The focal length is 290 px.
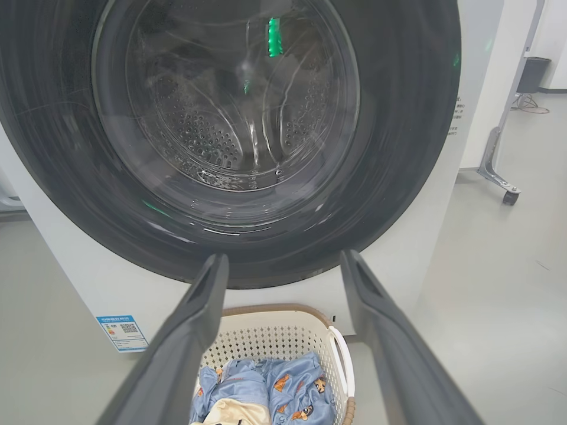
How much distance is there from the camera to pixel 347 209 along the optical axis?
0.395m

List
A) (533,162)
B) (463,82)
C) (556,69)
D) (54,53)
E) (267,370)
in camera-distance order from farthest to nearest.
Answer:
(556,69) > (533,162) > (267,370) > (463,82) > (54,53)

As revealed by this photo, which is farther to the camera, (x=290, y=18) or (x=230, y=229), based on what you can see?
(x=230, y=229)

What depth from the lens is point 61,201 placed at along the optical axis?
356 millimetres

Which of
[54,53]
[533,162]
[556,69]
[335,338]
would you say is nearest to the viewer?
[54,53]

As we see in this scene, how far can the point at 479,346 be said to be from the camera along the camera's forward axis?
1.925ft

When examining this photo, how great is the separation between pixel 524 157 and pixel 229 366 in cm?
167.0

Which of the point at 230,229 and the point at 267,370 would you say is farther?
the point at 267,370

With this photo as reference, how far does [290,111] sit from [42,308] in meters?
0.802

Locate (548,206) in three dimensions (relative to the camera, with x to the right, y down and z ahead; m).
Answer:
(0.963, -0.021, 1.044)

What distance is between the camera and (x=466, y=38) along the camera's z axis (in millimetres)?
327

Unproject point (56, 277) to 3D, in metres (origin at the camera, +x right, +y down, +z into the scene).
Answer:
(-0.657, 0.189, 0.807)

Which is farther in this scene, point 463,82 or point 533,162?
point 533,162

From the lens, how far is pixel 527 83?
2.708 m

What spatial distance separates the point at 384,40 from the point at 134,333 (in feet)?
2.013

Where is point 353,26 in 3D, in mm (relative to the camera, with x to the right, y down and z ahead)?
(71, -190, 303)

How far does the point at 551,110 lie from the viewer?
7.259 feet

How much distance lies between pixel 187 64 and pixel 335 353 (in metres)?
0.459

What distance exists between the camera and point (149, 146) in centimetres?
39.0

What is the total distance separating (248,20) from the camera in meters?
0.327

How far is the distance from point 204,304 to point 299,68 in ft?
1.128

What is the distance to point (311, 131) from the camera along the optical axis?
1.312 feet

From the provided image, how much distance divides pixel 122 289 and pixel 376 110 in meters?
0.476
